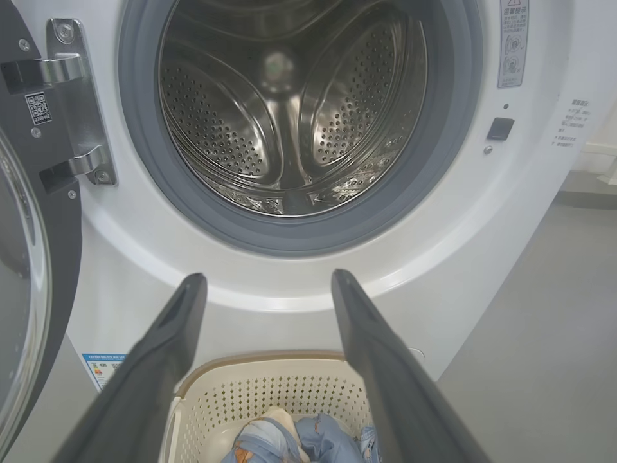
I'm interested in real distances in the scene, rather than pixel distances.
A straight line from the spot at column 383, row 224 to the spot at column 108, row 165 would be 291mm long.
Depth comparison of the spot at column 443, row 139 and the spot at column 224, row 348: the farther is the spot at column 224, row 348.
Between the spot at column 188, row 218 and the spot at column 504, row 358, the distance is 674mm.
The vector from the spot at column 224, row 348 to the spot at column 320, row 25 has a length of 528mm.
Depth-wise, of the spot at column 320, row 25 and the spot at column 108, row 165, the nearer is the spot at column 108, row 165.
